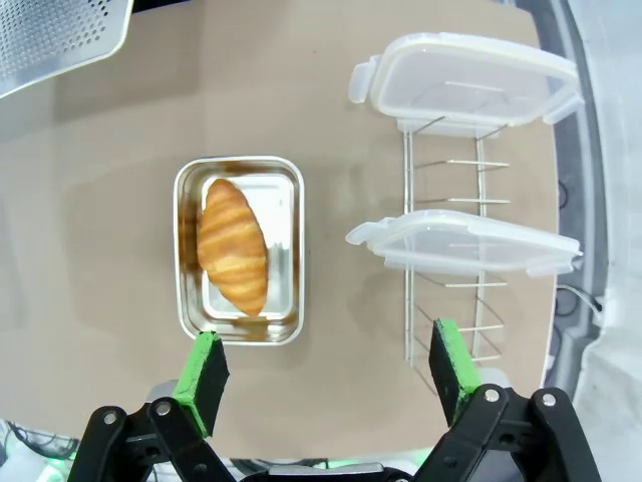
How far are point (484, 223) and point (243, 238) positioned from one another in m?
0.223

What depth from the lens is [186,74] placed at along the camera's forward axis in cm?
37.0

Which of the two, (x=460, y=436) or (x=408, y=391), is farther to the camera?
(x=408, y=391)

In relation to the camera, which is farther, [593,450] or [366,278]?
[593,450]

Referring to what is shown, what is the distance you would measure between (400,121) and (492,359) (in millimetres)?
319

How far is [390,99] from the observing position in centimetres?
32.7

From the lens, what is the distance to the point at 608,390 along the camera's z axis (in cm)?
115.9

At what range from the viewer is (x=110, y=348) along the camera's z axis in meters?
0.408

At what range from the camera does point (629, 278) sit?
1.131 m

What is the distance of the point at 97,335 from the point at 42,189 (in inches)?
8.19

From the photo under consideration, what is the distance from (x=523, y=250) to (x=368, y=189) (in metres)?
0.181

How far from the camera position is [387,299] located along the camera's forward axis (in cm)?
41.2

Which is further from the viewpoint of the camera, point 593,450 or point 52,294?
point 593,450

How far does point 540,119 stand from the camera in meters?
0.389

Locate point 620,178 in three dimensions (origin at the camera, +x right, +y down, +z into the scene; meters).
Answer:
(1.272, -0.304, 1.160)

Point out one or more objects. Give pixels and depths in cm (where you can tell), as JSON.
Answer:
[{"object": "perforated steel tray", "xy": [60, 30]}, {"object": "croissant", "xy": [233, 246], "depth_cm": 35.0}, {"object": "wire rack", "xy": [441, 181]}]

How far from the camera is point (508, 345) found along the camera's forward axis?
1.399 feet

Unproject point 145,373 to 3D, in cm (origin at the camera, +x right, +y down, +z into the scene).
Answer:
(-22.5, 15.7, 41.3)
